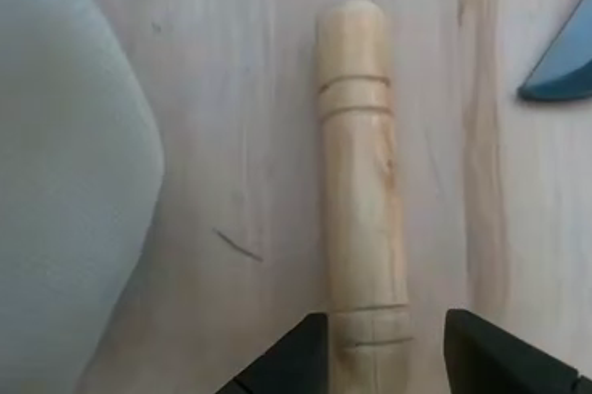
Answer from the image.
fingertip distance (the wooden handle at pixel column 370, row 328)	0.5 centimeters
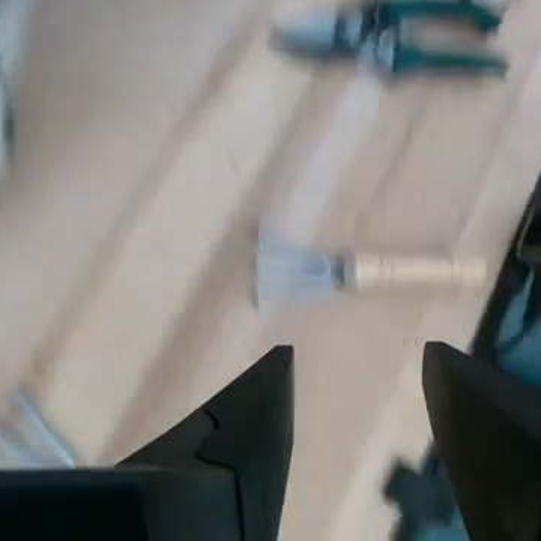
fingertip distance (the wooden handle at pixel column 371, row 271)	16.6 centimeters
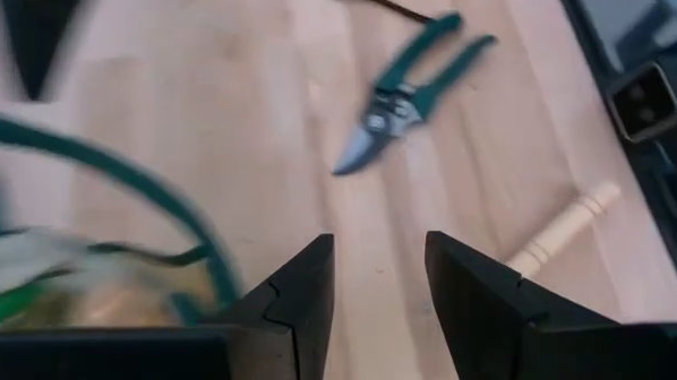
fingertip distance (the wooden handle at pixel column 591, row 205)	19.7 centimeters
